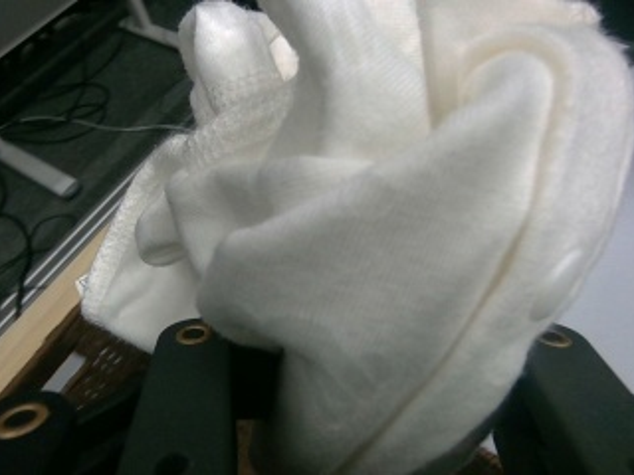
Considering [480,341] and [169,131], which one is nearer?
[480,341]

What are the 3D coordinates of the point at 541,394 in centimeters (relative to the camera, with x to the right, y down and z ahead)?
(3.3, 2.3, 6.4)

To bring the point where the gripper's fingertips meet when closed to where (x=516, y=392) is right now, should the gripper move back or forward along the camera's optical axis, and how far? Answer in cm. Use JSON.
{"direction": "back", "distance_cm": 4.2}

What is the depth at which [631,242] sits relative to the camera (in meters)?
0.42

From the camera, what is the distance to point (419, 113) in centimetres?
6.6

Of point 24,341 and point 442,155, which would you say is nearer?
point 442,155

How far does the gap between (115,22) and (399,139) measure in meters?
2.27

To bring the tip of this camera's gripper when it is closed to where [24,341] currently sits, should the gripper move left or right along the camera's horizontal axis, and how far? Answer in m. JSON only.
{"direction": "left", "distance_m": 0.315}

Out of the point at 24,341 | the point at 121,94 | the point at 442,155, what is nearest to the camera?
the point at 442,155

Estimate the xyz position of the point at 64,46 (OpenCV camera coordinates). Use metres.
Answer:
(-1.111, -0.841, 1.852)

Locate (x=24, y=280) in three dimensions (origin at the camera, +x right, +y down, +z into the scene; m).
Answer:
(-0.898, 0.131, 1.292)

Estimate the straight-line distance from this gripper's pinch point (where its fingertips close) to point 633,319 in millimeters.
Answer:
395

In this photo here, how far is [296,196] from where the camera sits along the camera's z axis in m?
0.07

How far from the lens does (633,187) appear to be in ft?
1.49

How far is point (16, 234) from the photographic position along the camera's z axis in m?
1.38

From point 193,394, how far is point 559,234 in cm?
5.6

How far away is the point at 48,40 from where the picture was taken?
1882mm

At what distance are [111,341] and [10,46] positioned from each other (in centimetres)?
161.6

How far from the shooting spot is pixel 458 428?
0.07 meters

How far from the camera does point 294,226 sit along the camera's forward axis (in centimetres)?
6.2

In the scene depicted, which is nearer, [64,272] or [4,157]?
[64,272]

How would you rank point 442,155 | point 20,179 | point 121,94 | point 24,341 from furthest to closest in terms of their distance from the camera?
point 121,94, point 20,179, point 24,341, point 442,155

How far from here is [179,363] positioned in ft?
0.23

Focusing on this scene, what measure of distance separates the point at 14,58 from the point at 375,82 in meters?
2.31

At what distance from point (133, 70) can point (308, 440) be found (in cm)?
195.7

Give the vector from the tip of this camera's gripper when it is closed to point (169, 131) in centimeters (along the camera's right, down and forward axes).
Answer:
(-54.2, -39.2, 143.0)

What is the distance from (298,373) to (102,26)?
2290 millimetres
